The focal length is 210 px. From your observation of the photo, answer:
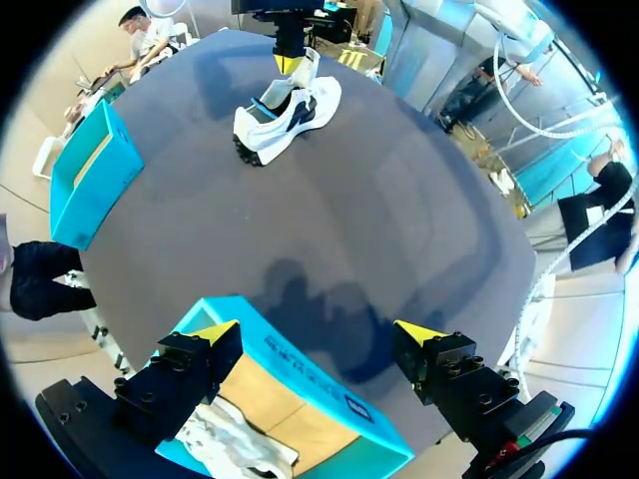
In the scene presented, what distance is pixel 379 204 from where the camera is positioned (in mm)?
388

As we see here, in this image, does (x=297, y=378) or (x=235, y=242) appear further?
(x=235, y=242)

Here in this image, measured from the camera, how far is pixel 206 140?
39.0 centimetres

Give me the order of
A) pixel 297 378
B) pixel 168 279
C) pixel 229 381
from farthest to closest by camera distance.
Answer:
pixel 168 279 > pixel 229 381 > pixel 297 378

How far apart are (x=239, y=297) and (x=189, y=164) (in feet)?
1.011

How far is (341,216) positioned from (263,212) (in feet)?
0.463

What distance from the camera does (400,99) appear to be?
1.537 feet

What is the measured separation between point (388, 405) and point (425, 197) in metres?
0.437

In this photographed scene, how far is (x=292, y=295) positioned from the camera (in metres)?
0.339

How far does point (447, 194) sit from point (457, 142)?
1629 mm

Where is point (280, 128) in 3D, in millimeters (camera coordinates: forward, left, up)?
(331, 67, 206)

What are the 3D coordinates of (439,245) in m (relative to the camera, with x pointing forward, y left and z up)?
(0.382, -0.249, -0.004)

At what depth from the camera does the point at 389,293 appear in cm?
35.4

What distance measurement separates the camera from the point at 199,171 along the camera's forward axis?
37.2cm

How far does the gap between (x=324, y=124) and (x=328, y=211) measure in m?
0.207

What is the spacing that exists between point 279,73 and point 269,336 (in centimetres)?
65.4

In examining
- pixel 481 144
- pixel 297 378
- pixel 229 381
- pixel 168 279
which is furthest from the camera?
pixel 481 144

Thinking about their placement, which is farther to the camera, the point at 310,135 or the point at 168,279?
the point at 310,135

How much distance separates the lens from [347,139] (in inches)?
16.34

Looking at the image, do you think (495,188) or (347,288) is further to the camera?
(495,188)

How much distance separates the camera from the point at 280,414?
11.21 inches

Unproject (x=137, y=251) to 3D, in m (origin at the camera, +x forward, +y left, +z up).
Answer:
(0.325, 0.381, -0.017)

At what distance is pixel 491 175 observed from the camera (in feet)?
4.572
